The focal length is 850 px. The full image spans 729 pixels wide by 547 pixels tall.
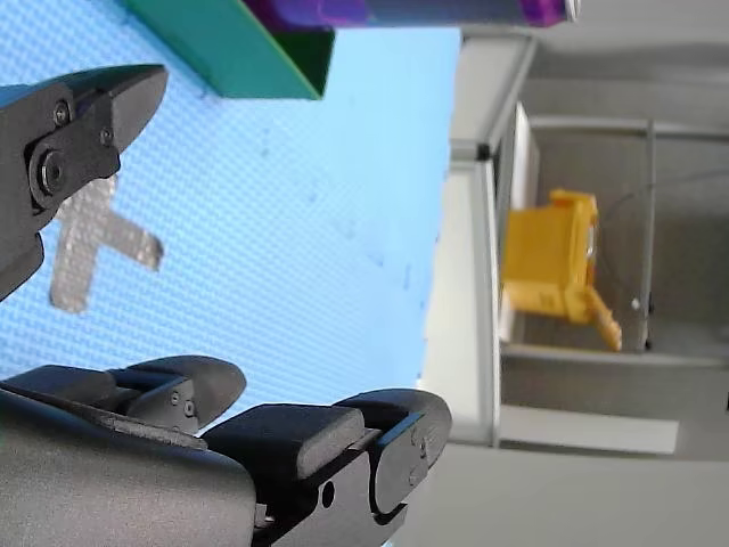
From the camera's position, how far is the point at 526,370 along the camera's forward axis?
85.00 inches

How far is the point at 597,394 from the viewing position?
2.10 meters

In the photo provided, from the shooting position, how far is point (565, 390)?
2.15 m

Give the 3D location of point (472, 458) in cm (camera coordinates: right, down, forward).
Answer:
(29.9, 48.5, 176.3)

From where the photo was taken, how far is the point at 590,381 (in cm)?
212.4

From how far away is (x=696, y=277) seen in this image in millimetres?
2067

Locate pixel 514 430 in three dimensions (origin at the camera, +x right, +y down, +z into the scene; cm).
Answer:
(46.8, 50.6, 210.9)

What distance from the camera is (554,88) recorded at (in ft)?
8.21

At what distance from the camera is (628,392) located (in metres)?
2.06

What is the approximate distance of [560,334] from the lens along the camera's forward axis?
83.30 inches

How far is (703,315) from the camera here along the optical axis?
2025 millimetres
